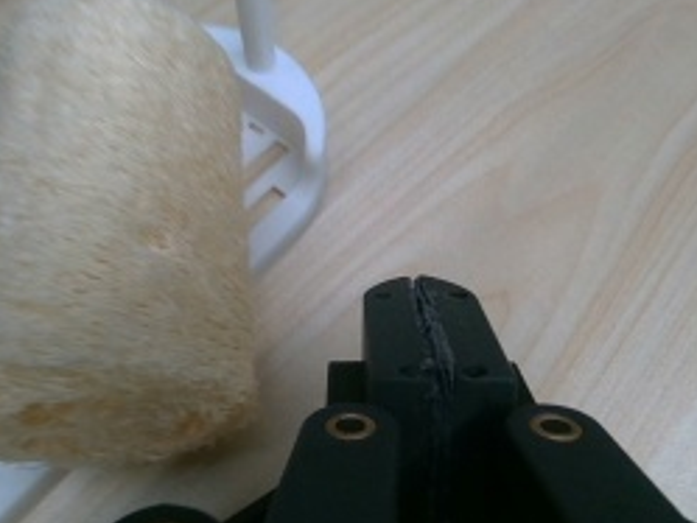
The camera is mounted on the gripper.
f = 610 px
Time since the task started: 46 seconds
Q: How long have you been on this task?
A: I've been on it for 46 seconds.
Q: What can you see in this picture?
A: A black gripper is above a light wood-grain surface, with a tan, fibrous roll and a white slotted plastic-looking item on the left.
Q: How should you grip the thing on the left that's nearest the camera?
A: Open the jaws wide and squeeze it gently, since it looks soft and could be squashed.
Q: Work out how far the surface at (x=547, y=9) is from the camera's viewpoint. (Unit: cm) Return JSON.
A: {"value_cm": 19}
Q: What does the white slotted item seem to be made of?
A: It looks like it's made of plastic.
Q: I'm trying to figure out if the surface at (x=135, y=71) or the surface at (x=278, y=32) is closer to the camera. Which? Return JSON.
A: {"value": "surface at (x=135, y=71)"}
